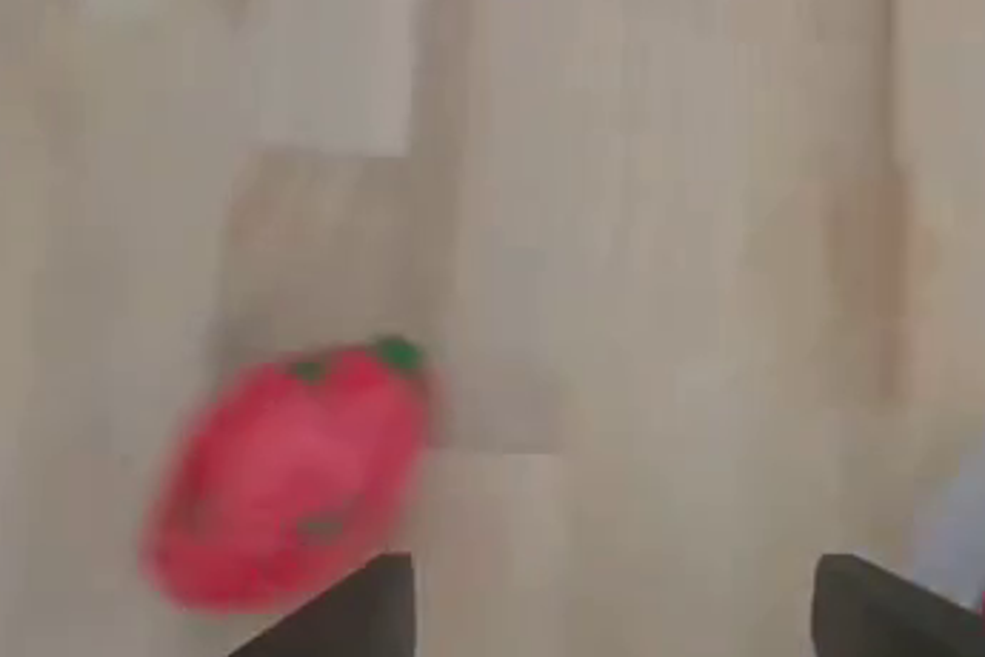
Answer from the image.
the red strawberry-like toy at 278,509 width estimate: 5 cm
